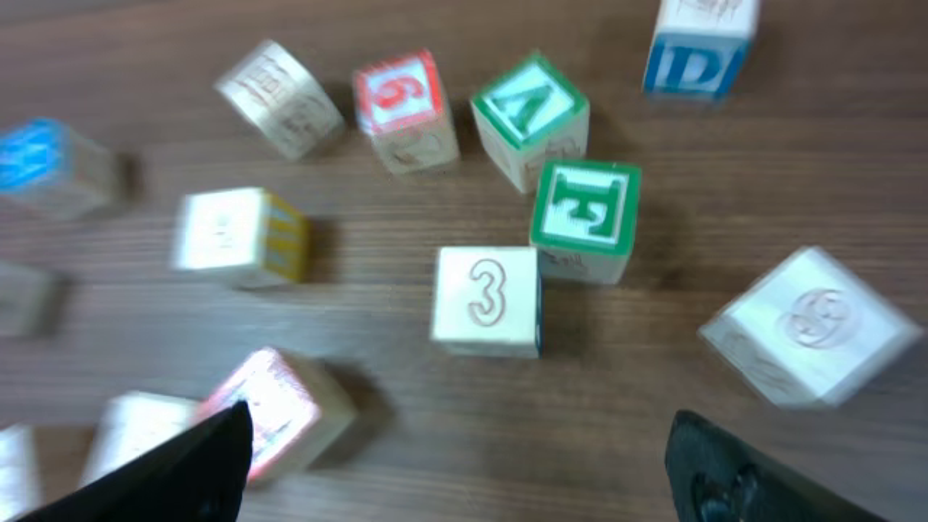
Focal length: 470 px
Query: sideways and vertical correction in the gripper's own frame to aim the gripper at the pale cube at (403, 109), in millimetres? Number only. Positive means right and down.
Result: (-21, -49)
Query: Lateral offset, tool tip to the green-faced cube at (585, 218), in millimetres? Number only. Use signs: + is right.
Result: +39
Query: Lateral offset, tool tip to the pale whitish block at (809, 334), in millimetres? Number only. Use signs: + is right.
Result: +92
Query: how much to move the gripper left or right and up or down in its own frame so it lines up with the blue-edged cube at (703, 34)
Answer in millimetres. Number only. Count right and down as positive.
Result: (+82, -75)
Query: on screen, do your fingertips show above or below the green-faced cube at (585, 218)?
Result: below
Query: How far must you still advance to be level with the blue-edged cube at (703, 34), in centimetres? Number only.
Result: 10
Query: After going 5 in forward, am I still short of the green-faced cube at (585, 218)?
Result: no
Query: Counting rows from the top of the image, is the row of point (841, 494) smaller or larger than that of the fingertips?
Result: larger
